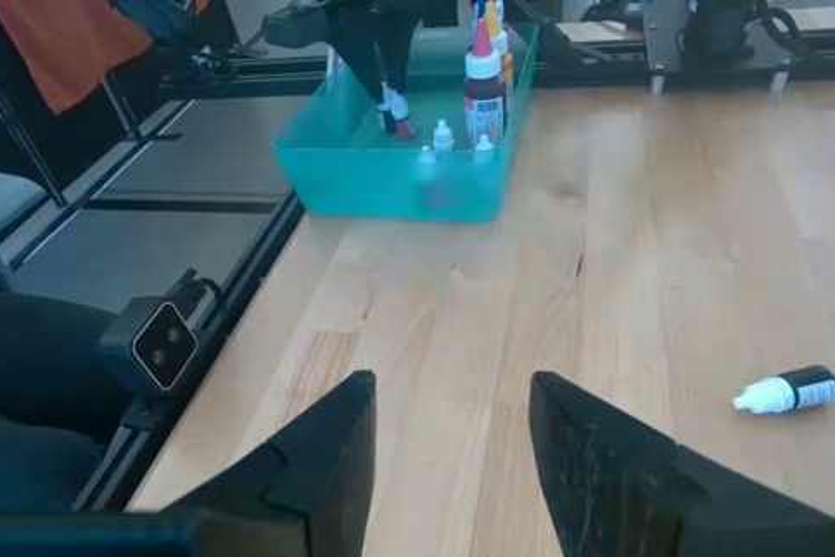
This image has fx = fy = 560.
(1) If the tiny white-capped bottle @ column 801, row 388 were moved halfway toward the white cap @ column 445, row 128, would it then be left of the white cap @ column 445, row 128 in the camera's view?
Solution: no
(2) If the photo were rotated 90 degrees clockwise, which would be further left: the tiny white-capped bottle @ column 801, row 388 or the white cap @ column 445, row 128?
Solution: the tiny white-capped bottle
(3) If the tiny white-capped bottle @ column 801, row 388 tows the white cap @ column 445, row 128 behind it, which way is the pair heading in the image, left or right?
Solution: right
(4) If a cord tied at the lens exactly reached the white cap @ column 445, row 128, would it be too short for the tiny white-capped bottle @ column 801, row 388?
Solution: no
